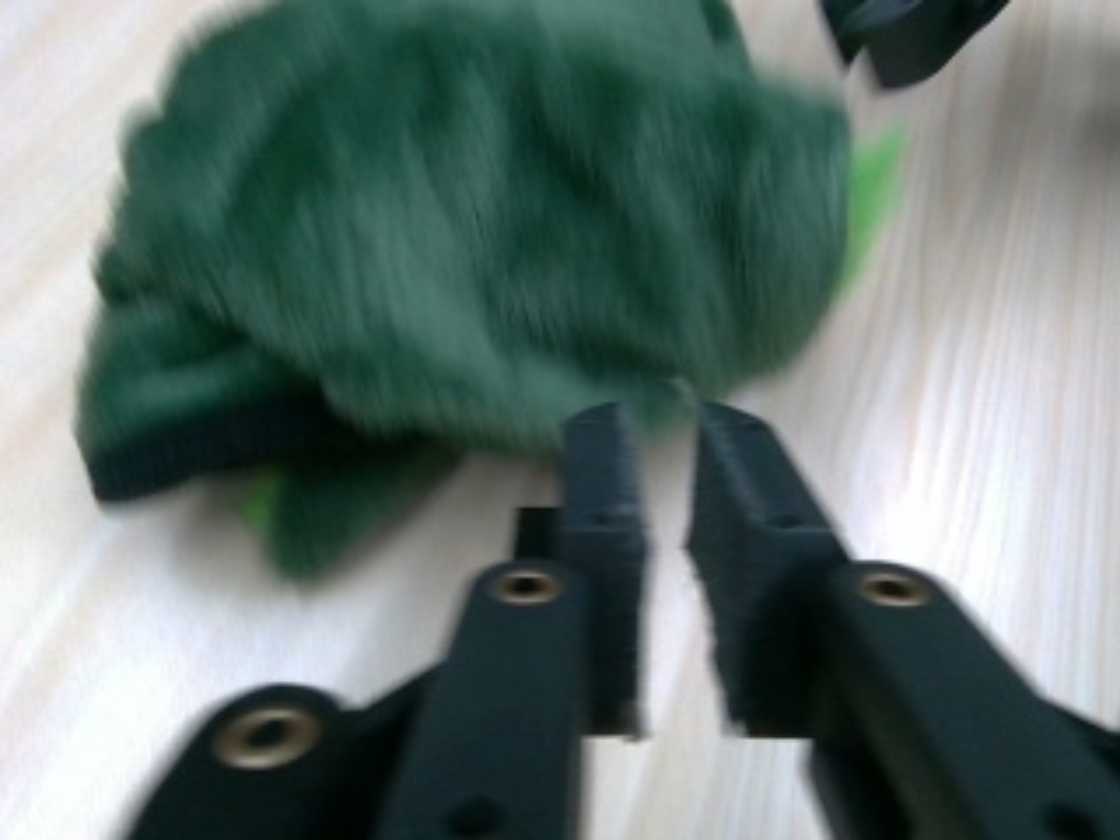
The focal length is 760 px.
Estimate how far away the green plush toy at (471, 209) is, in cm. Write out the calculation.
Real size ≈ 14.2 cm
Edges: (84, 376), (773, 80)
Size in pixels = √((773 - 84)² + (376 - 80)²) = 750 px
Depth = focal length × real size / size in pixels = 760 × 14.2 / 750 = 14.4 cm
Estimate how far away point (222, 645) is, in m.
0.151
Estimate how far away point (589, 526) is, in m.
0.078
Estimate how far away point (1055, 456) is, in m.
0.192
